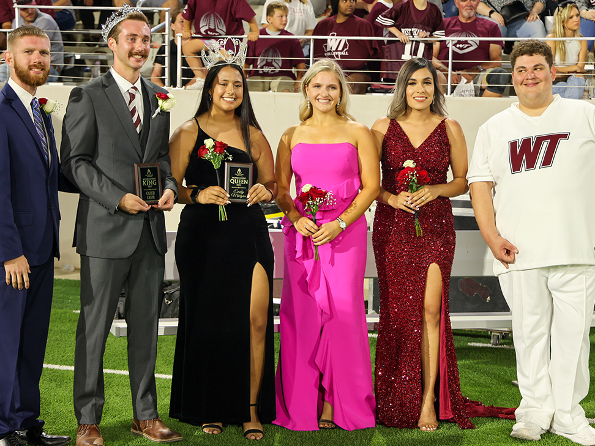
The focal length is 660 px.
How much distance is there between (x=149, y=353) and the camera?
12.5ft

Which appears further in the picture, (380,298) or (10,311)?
(380,298)

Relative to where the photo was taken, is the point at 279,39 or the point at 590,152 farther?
the point at 279,39

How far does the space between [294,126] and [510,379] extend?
2.74 meters

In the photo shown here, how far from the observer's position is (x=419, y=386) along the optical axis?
4079mm

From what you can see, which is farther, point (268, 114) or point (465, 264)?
point (268, 114)

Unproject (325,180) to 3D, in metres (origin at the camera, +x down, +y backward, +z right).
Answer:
(-0.26, -3.98, 0.17)

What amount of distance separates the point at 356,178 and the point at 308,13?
640 cm

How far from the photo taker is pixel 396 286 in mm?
4084

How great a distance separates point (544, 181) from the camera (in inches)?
149

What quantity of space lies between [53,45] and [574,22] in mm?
7345

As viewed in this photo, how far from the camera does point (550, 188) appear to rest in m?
3.77

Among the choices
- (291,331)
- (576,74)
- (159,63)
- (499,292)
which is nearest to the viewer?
(291,331)

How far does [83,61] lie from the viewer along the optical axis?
10.8 m

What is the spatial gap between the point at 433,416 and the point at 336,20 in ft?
21.6

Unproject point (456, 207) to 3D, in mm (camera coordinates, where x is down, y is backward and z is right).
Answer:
(-151, -6478, 1565)

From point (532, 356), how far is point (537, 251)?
656mm

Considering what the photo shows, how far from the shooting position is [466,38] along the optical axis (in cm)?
841

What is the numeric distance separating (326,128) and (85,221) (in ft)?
4.99

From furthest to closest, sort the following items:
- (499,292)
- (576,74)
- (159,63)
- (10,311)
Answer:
(159,63)
(576,74)
(499,292)
(10,311)

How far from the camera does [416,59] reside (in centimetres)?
407

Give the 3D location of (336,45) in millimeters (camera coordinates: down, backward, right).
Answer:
(-2430, -9019, 541)

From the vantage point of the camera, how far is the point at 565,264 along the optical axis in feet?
12.3
